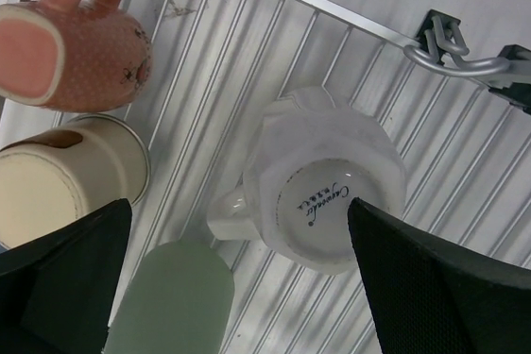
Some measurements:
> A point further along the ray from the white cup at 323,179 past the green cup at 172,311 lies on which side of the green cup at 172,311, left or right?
left
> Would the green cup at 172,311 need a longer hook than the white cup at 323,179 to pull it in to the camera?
yes
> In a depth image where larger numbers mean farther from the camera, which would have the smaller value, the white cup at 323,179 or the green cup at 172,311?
the white cup
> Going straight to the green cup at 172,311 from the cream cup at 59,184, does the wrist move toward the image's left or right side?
right
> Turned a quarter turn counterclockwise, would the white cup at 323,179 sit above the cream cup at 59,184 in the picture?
yes
